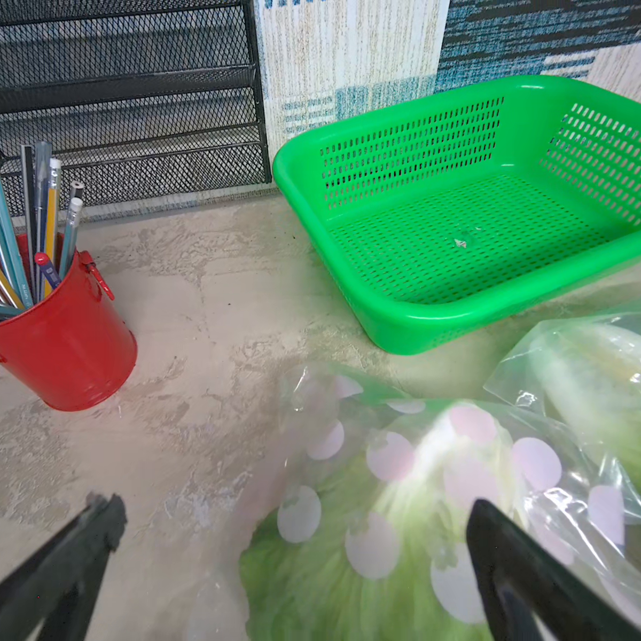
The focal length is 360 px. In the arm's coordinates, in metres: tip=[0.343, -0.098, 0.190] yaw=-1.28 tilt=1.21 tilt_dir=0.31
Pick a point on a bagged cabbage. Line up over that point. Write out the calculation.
Bagged cabbage: pixel (346, 562)
Going straight down, the gripper lands at: (306, 575)
Offset right in the picture ≈ 0.018 m
Offset up in the picture ≈ 0.003 m
Picture right, in the arm's axes = (cos(yaw), sin(yaw)) = (cos(-1.28), sin(-1.28)) = (0.287, -0.958)
Picture up, in the arm's axes = (-sin(yaw), cos(yaw)) = (0.958, 0.287)
Move = offset right * picture right + offset up * picture up = 0.018 * (0.287, -0.958) + 0.003 * (0.958, 0.287) = (0.008, -0.016) m
New position = tip + move = (0.343, -0.098) + (0.008, -0.016) = (0.351, -0.114) m
Distance to move = sqrt(0.008^2 + (-0.016)^2) = 0.018 m
Already lined up (within 0.02 m)? 0.018 < 0.02, so yes
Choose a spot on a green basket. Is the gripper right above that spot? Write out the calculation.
Green basket: pixel (470, 198)
Going straight down, the gripper lands at: (306, 575)
Offset right in the picture ≈ 0.210 m
Offset up in the picture ≈ 0.361 m
Picture right, in the arm's axes = (cos(yaw), sin(yaw)) = (cos(-1.28), sin(-1.28)) = (0.287, -0.958)
Picture up, in the arm's axes = (-sin(yaw), cos(yaw)) = (0.958, 0.287)
Move = offset right * picture right + offset up * picture up = 0.210 * (0.287, -0.958) + 0.361 * (0.958, 0.287) = (0.406, -0.098) m
New position = tip + move = (0.343, -0.098) + (0.406, -0.098) = (0.749, -0.196) m
Distance to move = sqrt(0.406^2 + (-0.098)^2) = 0.418 m
Lined up (within 0.02 m)? 0.418 >= 0.02, so no
